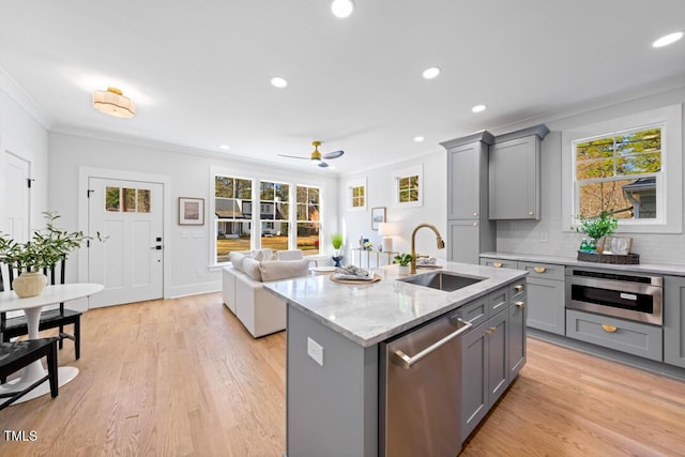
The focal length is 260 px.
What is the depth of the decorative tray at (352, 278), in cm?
174.1
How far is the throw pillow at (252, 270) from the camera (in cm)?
317.9
